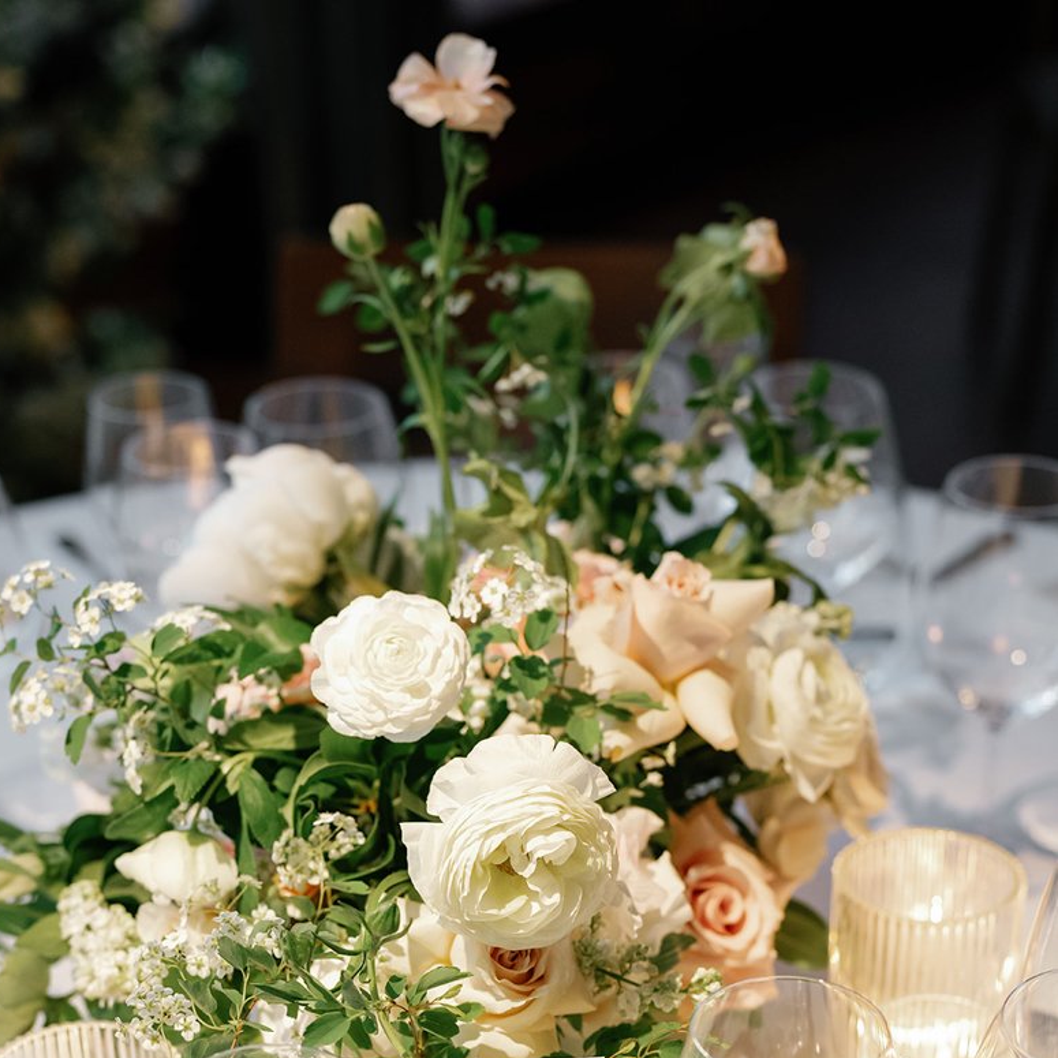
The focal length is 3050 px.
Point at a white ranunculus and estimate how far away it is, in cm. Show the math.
Position in the image: (270, 530)
Opposite edges: (165, 604), (355, 468)
Apparent span = √((355 − 165)² + (604 − 468)²) = 234 px
True span ≈ 10.6 cm
Distance = focal length × true span ÷ apparent span = 3050 × 10.6 ÷ 234 = 138.2 cm
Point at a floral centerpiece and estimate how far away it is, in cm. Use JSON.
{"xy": [459, 690], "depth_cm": 119.3}
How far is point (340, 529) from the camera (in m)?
1.393
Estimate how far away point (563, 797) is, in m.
1.140
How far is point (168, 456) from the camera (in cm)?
178.4
